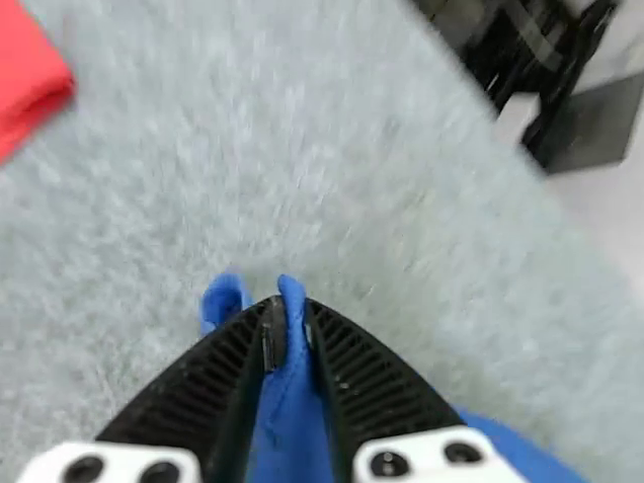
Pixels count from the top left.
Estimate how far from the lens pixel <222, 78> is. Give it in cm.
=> 24.3 centimetres.
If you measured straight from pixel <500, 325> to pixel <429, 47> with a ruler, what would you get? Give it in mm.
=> 190 millimetres.
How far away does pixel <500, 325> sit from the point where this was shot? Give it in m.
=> 0.311 metres.
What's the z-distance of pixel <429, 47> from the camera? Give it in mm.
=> 303 millimetres.
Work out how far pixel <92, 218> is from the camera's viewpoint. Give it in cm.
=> 21.3 centimetres.
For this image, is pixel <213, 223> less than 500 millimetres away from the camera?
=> Yes.
